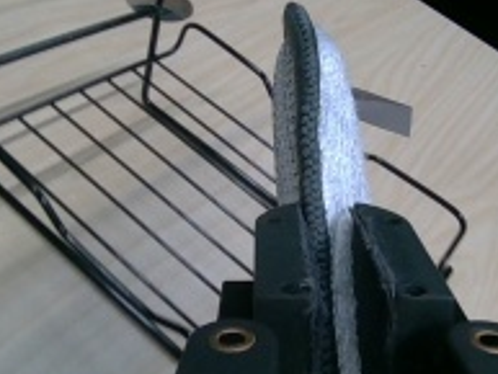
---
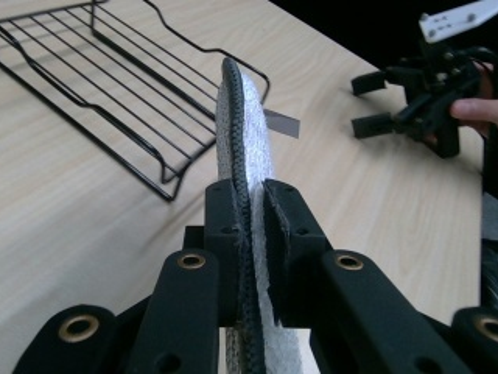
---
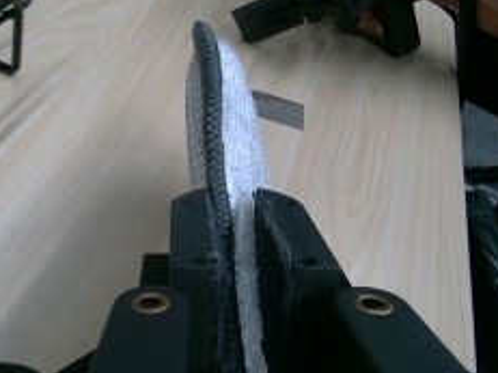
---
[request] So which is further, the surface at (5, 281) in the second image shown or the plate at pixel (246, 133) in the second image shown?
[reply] The surface at (5, 281) in the second image shown is farther.
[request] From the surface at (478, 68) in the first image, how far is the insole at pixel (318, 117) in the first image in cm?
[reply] I'd say 42.6 centimeters.
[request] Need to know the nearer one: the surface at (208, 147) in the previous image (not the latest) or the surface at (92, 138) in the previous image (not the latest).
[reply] The surface at (92, 138) in the previous image (not the latest) is nearer the lens.
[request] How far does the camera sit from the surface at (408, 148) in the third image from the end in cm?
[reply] Its depth is about 39.1 centimeters.
